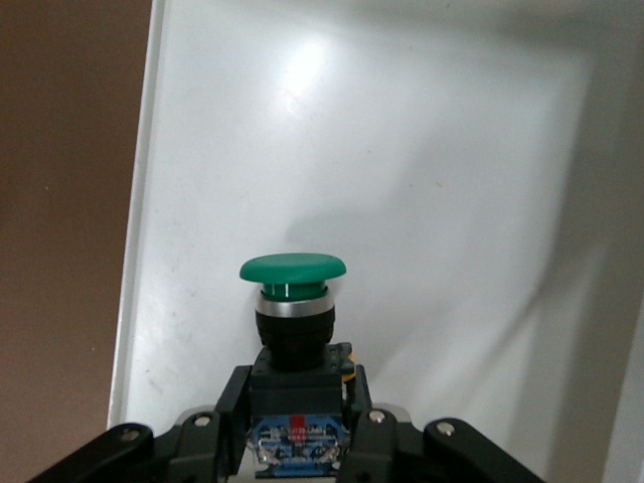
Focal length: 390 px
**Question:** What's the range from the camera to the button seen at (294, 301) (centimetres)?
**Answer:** 13.6

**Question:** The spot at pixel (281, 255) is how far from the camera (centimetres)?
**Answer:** 15.4

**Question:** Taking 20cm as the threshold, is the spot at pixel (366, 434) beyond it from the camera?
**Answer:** No

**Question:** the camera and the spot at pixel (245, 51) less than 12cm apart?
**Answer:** No

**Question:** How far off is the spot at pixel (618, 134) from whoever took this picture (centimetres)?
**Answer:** 17.5

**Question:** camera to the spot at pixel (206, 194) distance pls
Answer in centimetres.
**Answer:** 17.6

